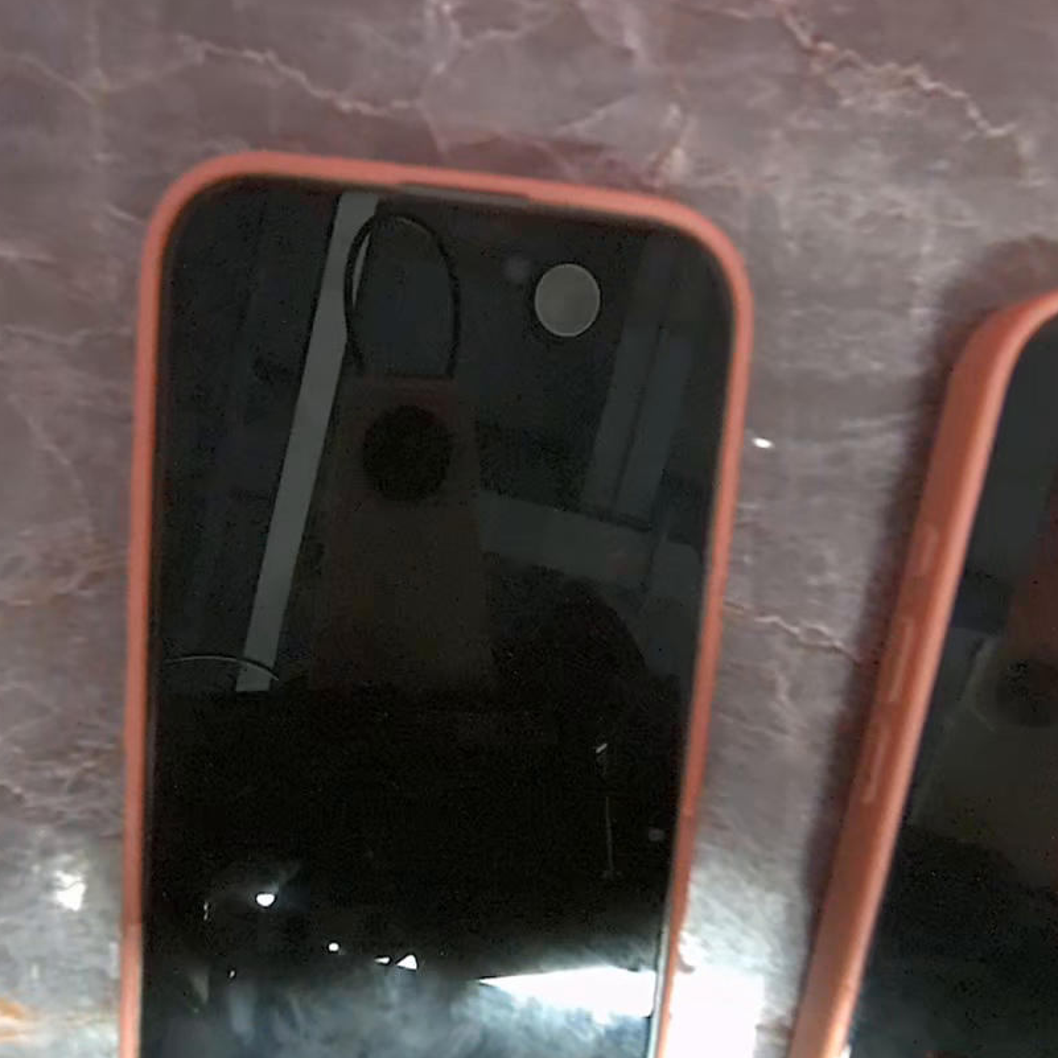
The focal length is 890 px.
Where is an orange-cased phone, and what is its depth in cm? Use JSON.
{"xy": [308, 168], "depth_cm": 10.8}
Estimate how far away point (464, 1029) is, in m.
0.126
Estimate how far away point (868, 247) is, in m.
0.123
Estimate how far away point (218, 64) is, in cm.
11.3
